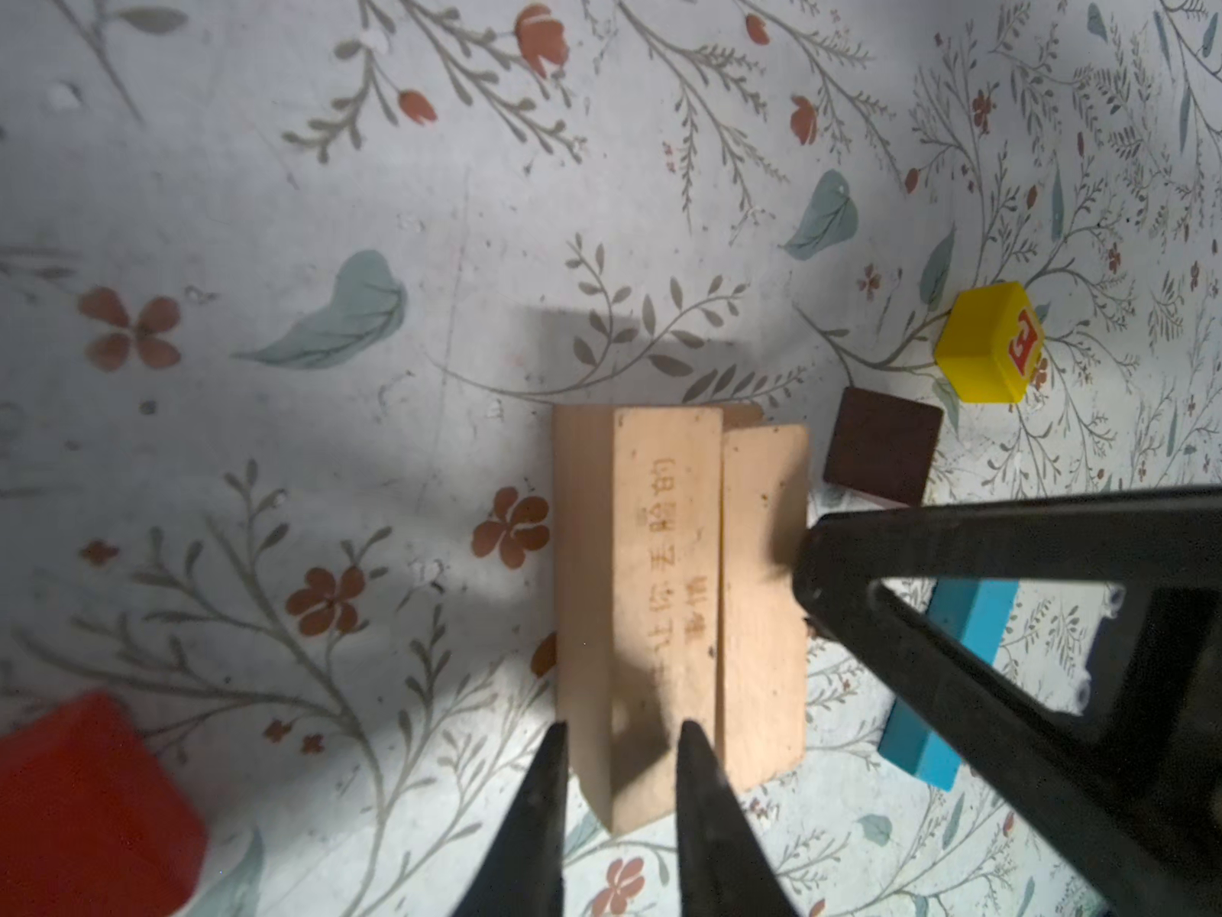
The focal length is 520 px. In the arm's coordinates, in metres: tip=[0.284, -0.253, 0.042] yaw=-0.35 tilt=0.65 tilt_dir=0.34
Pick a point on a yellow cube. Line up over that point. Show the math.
Yellow cube: at (990, 345)
Where the gripper would land: (615, 755)
Offset right in the image ~ 0.147 m
Offset up in the image ~ 0.080 m
Image right, in the arm's axes = (cos(yaw), sin(yaw)) = (cos(-0.35), sin(-0.35)) = (0.939, -0.343)
Image up, in the arm's axes = (-sin(yaw), cos(yaw)) = (0.343, 0.939)
Move = offset right * image right + offset up * image up = 0.147 * (0.939, -0.343) + 0.080 * (0.343, 0.939) = (0.165, 0.025) m
Goal = tip + move = (0.284, -0.253) + (0.165, 0.025) = (0.449, -0.228) m
Distance to move = sqrt(0.165**2 + 0.025**2) = 0.167 m
Lined up to begin with (within 0.02 m)? 0.167 >= 0.02, so no
